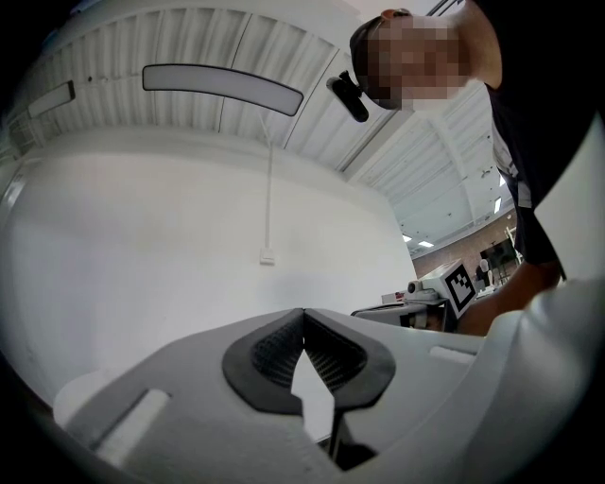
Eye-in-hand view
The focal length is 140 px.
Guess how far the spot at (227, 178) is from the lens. around 3.4 feet
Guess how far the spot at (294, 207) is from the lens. around 4.0 feet
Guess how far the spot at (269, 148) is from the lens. around 4.8 feet
